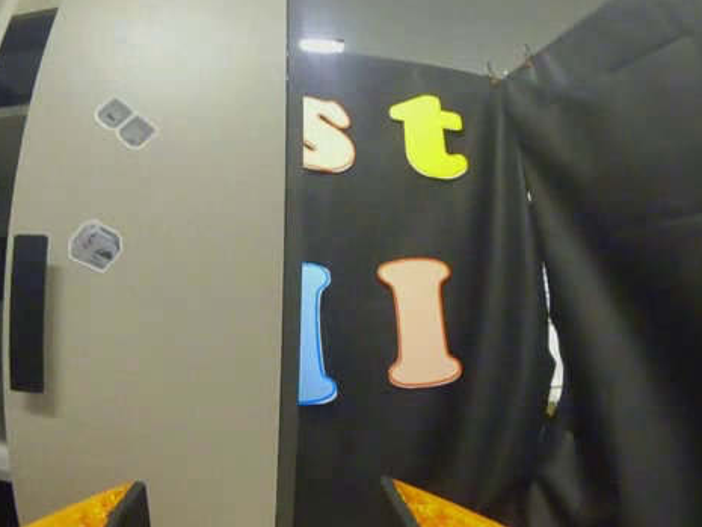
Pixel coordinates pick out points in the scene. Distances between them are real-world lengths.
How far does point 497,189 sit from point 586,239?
26.6 centimetres

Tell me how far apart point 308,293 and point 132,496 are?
0.790 metres

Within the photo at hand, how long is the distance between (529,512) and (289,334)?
900 millimetres

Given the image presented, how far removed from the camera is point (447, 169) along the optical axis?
1.092 metres

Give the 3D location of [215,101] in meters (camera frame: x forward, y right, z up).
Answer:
(0.428, -0.126, 0.181)

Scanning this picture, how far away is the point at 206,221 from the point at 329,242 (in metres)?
0.551

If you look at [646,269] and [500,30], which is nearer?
[646,269]

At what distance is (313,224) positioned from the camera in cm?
95.3

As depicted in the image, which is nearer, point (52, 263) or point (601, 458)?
point (52, 263)

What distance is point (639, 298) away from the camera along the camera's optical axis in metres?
0.774

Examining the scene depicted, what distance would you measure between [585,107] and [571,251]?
1.174ft

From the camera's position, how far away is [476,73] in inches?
48.78

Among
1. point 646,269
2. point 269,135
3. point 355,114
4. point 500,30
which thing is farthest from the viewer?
point 500,30

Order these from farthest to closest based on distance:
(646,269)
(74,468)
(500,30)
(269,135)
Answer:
(500,30) > (646,269) > (269,135) > (74,468)

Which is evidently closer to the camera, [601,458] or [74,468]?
[74,468]

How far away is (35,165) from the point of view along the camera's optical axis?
361 millimetres

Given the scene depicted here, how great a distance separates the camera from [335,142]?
1026mm

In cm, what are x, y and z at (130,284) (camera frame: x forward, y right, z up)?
(37.8, -18.8, -2.0)

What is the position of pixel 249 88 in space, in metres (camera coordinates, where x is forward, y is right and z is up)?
(0.439, -0.094, 0.199)

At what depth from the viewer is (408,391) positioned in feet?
3.057

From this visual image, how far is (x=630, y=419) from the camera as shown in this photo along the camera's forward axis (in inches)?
29.19

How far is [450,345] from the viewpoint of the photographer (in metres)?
0.984

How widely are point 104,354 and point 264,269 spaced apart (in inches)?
6.51
